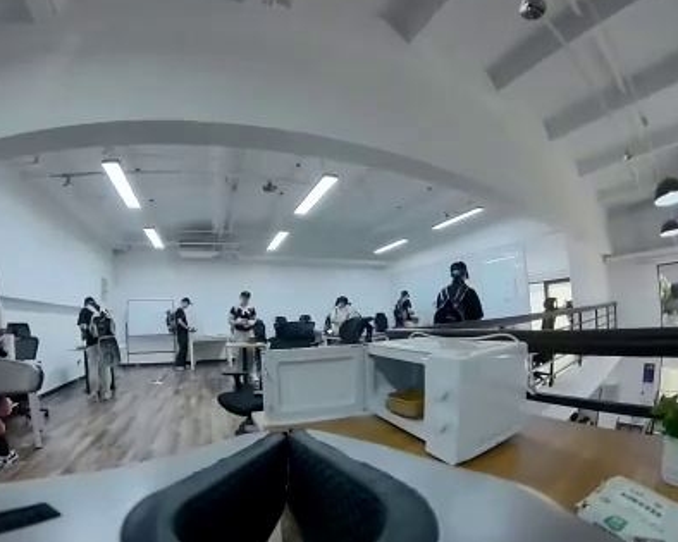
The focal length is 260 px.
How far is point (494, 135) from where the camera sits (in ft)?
8.419

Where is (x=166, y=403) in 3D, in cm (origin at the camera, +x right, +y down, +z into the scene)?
(-230.7, 178.3, 275.1)

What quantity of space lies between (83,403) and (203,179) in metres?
3.912

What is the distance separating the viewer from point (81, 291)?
11.558 ft

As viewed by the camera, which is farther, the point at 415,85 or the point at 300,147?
the point at 415,85

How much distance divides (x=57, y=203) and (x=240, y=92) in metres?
4.095

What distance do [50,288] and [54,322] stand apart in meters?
0.580

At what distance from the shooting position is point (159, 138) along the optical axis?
3.950ft

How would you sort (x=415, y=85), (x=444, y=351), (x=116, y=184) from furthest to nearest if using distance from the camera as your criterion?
(x=116, y=184), (x=415, y=85), (x=444, y=351)

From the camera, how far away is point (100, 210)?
358.2 centimetres

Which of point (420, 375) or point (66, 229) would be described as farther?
point (66, 229)

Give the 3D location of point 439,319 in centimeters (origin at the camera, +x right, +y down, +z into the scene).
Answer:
(95.0, 43.3, 239.8)

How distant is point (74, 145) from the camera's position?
984 mm

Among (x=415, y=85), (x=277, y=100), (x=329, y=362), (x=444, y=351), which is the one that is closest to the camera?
(x=444, y=351)

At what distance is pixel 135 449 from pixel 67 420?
1.336m

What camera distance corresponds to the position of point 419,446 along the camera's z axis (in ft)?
1.989

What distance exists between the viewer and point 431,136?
1987mm

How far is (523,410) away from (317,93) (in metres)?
1.906

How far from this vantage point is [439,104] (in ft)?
7.149

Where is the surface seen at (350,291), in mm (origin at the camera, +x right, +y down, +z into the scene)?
(286, 512, 6552)

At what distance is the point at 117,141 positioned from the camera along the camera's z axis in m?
1.106

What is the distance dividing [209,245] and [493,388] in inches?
230.98

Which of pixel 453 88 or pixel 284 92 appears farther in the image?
pixel 453 88
